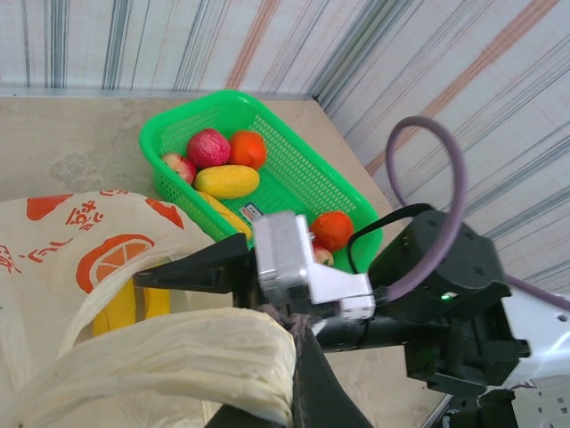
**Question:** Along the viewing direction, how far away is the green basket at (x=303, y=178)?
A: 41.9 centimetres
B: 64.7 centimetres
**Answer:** B

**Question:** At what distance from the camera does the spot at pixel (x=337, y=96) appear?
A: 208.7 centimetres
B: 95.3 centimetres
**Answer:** B

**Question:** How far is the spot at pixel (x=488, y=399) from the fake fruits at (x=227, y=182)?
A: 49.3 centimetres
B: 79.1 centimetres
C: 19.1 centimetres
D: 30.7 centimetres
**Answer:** A

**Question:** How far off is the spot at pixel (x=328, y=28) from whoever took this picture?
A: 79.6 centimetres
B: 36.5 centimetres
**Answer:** A

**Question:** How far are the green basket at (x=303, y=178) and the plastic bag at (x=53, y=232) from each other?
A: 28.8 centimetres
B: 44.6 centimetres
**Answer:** B

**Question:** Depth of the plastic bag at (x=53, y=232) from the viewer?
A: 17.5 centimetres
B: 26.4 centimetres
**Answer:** B

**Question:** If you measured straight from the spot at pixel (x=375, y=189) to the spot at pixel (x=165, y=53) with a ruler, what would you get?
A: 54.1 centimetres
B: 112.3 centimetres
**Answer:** A

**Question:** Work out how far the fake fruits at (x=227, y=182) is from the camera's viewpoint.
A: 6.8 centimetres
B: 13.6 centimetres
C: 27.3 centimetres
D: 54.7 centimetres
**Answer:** D

